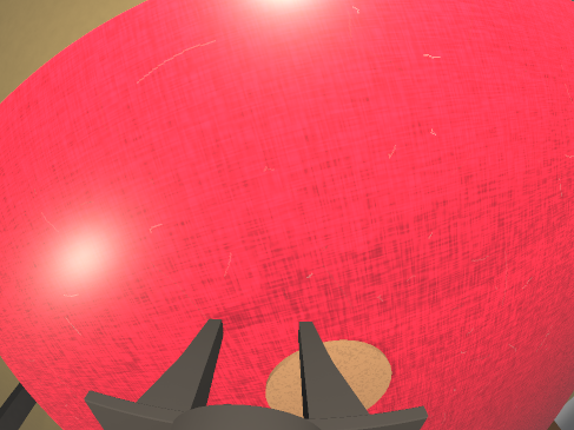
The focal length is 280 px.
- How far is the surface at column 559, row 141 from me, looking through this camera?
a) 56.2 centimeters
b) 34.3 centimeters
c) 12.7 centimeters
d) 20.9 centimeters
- c)
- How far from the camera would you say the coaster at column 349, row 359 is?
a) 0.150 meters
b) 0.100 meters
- a)
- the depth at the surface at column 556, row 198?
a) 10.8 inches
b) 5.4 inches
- b)
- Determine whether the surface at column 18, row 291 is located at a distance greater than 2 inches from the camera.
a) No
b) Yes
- b)
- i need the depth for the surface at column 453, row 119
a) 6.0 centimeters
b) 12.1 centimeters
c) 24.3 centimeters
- b)
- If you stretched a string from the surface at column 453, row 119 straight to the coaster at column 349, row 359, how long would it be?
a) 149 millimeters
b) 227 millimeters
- a)
